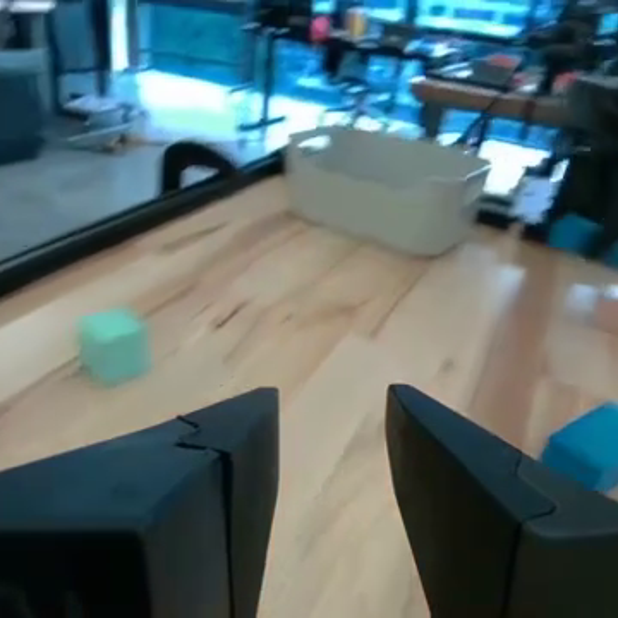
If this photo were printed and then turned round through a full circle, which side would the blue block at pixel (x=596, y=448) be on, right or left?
right
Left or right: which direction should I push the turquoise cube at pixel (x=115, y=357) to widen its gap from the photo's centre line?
left
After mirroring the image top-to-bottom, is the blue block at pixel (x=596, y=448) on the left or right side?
right
